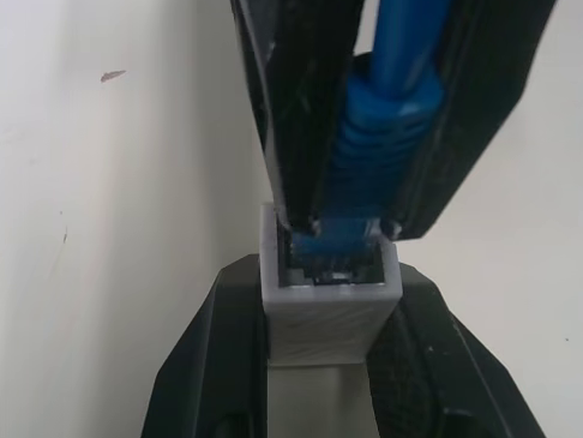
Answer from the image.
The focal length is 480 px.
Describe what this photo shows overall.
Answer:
A boxy white piece with an open top sits between dark gripper fingers over a pale, lightly marked surface. From above, another pair of dark fingers holds a blue cable whose end meets the opening of the white piece.
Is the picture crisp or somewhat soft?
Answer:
Somewhat soft and blurry
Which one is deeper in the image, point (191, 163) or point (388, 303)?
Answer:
Point (191, 163).
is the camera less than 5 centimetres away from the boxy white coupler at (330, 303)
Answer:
No.
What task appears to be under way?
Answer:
Plugging in or unplugging a cable
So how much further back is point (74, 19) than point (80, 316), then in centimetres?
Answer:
3.7 centimetres.
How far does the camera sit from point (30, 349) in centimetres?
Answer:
9.5 centimetres.
